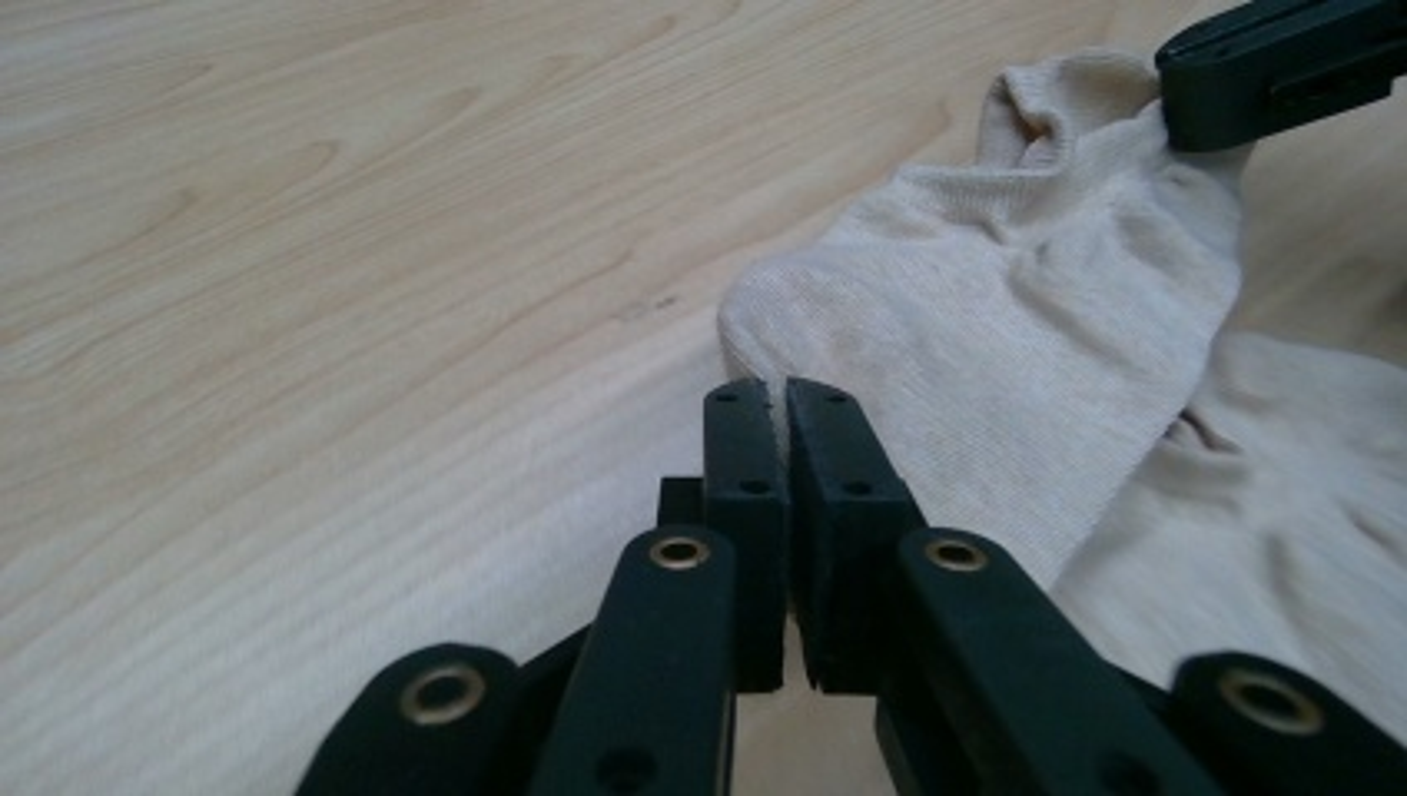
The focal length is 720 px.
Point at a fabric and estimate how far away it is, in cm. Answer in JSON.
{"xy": [1010, 296], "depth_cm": 16.1}
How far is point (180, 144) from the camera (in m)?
0.222
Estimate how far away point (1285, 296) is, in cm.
21.0
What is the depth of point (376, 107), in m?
0.237
